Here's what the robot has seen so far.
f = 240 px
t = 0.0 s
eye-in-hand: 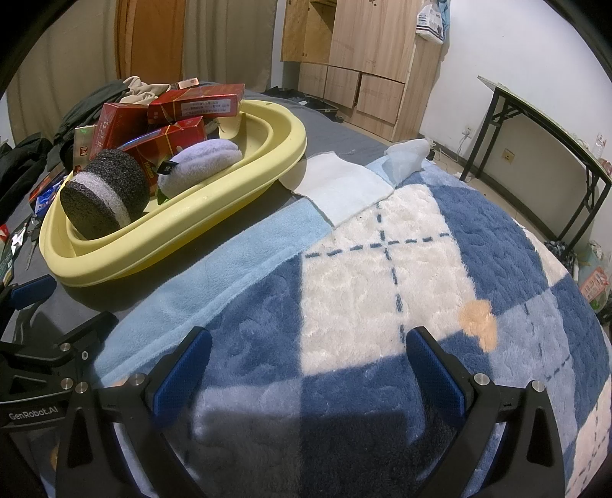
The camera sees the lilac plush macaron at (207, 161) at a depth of 5.4 inches.
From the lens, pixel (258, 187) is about 5.6 inches away.
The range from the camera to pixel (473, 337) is 3.7 inches.
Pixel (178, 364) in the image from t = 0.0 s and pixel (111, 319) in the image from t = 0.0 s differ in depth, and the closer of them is pixel (178, 364) in the image from t = 0.0 s.
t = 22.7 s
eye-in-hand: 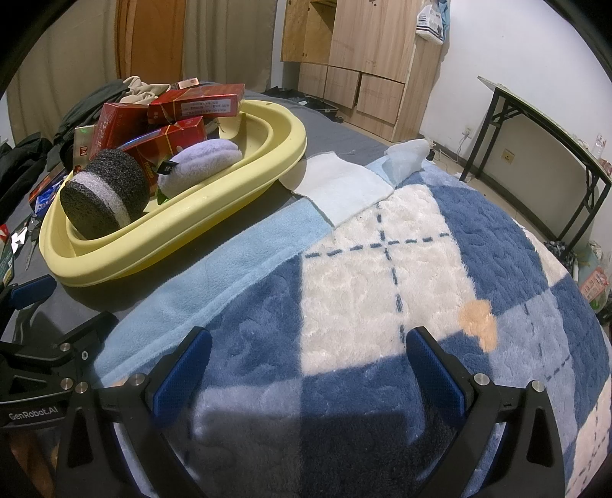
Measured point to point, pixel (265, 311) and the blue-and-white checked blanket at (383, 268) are 2.6 inches apart.
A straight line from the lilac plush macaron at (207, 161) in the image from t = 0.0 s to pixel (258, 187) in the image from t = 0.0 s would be 1.6 inches long.
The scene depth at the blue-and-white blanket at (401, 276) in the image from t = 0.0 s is 4.6 inches.
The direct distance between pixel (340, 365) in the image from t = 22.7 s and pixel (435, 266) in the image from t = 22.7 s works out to 3.0 inches.
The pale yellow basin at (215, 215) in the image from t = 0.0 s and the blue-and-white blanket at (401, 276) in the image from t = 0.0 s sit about 4.4 inches from each other.
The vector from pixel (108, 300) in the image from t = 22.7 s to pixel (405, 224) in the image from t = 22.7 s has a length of 8.1 inches.
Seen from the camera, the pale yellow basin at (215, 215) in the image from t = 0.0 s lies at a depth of 5.2 inches.
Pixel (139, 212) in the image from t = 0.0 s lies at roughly 5.2 inches from the camera.
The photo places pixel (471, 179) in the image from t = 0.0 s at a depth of 48.6 inches.
